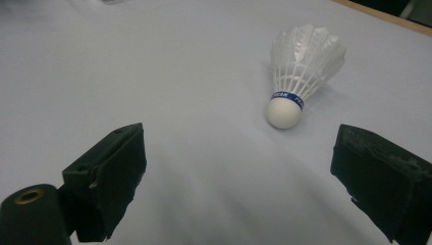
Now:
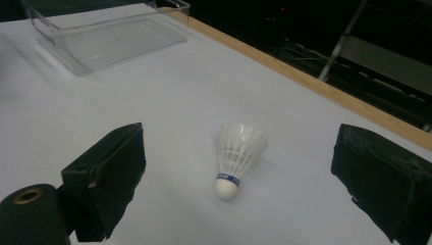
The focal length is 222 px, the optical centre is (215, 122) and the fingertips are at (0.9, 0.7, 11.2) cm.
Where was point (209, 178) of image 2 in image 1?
[258, 105]
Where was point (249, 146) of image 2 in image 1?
[319, 56]
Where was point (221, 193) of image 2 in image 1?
[276, 119]
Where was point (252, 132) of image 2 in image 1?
[324, 35]
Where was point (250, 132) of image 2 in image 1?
[321, 35]
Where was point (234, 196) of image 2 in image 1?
[296, 123]
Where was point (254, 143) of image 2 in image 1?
[327, 51]
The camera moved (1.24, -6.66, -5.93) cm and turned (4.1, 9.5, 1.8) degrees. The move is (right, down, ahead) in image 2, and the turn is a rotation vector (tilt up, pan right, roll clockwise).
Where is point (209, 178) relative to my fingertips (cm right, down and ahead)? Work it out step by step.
Match in image 1: (258, 105)
Lens distortion: small
With the camera's turn undone = (258, 105) rotated by (-4.1, -9.5, -1.8) degrees = (220, 120)
Disparity in y = 120 - 178 = -58 px
Pixels from centre = 120 - 122 = -2 px
Depth = (focal length * move down - pixels from centre * move ahead) / disparity = (222 * (-6.66) - (-2) * (-5.93)) / (-58) = (-1478.52 - 11.86) / (-58) = -1490.38 / (-58) = 25.7 cm
Right of the camera = (x - centre x) * depth / focal length = (209 - 215) * 25.7 / 222 = -0.7 cm
Down from the camera = (y - centre y) * depth / focal length = (178 - 122) * 25.7 / 222 = 6.5 cm
Offset = (right, down, depth) - fingertips = (-0.7, 6.5, 25.7) - (0.9, 0.7, 11.2) = (-1.6, 5.8, 14.5) cm
Would the fingertips close on that exact spot? no
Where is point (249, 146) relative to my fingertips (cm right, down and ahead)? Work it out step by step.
Match in image 1: (319, 56)
Lens distortion: small
With the camera's turn undone = (319, 56) rotated by (-4.1, -9.5, -1.8) degrees = (274, 74)
Disparity in y = 74 - 146 = -72 px
Pixels from centre = 74 - 122 = -48 px
Depth = (focal length * move down - pixels from centre * move ahead) / disparity = (222 * (-6.66) - (-48) * (-5.93)) / (-72) = (-1478.52 - 284.64) / (-72) = -1763.16 / (-72) = 24.5 cm
Right of the camera = (x - centre x) * depth / focal length = (249 - 215) * 24.5 / 222 = 3.8 cm
Down from the camera = (y - centre y) * depth / focal length = (146 - 122) * 24.5 / 222 = 2.6 cm
Offset = (right, down, depth) - fingertips = (3.8, 2.6, 24.5) - (0.9, 0.7, 11.2) = (2.9, 1.9, 13.3) cm
Would the fingertips close on that exact spot? no
